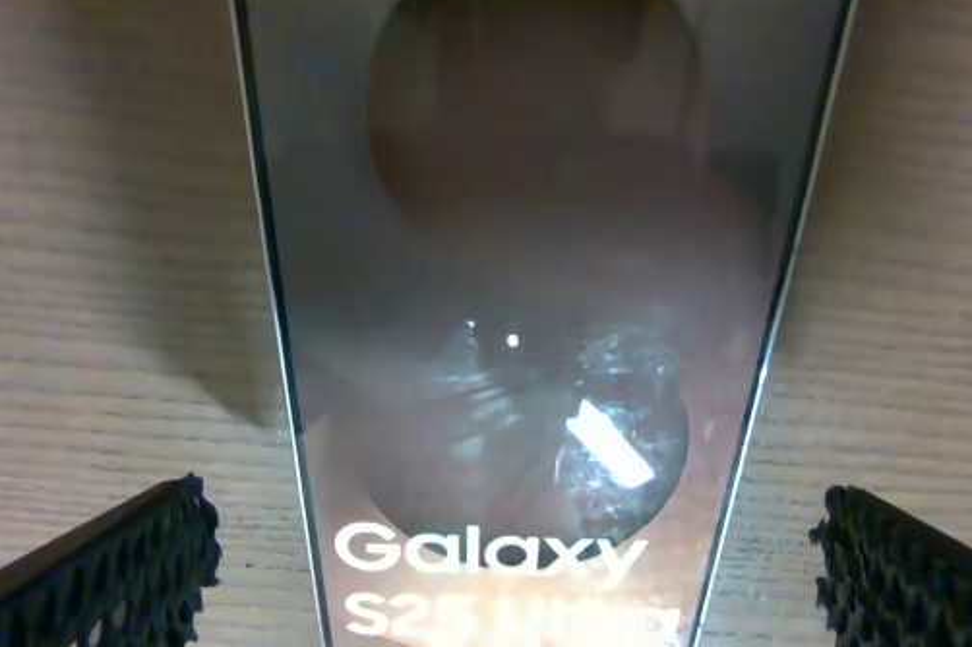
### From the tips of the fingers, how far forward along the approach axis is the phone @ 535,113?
That'd be 17 millimetres.

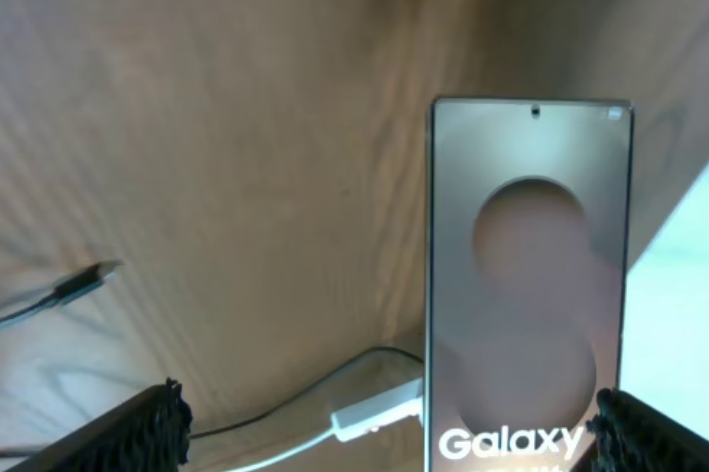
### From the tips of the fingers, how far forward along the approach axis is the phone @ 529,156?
That'd be 92 millimetres.

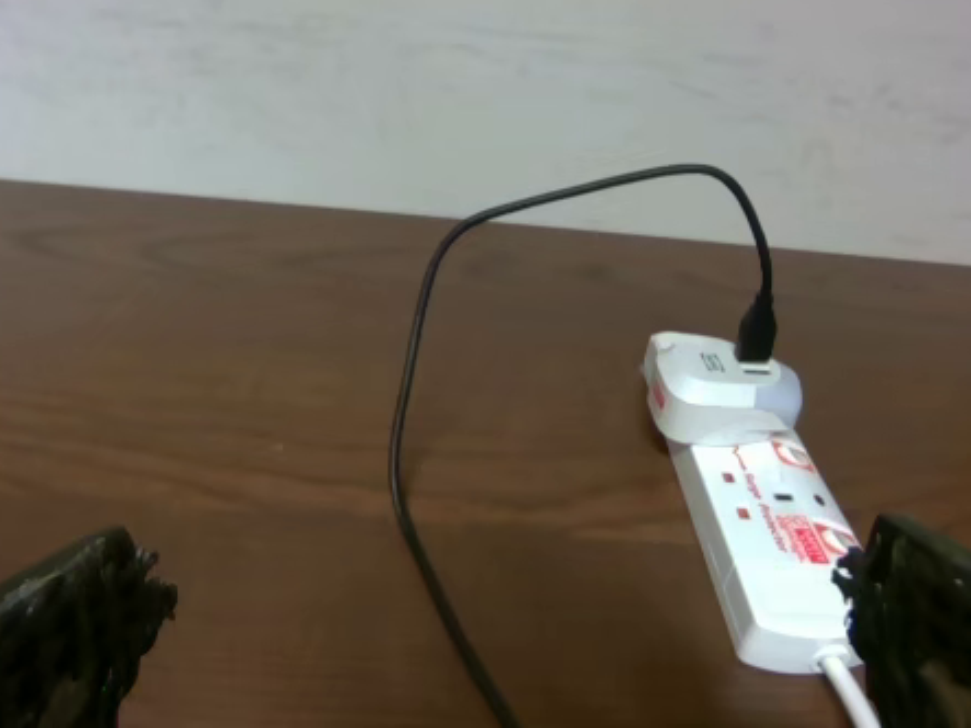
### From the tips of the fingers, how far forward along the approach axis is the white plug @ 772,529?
That'd be 169 millimetres.

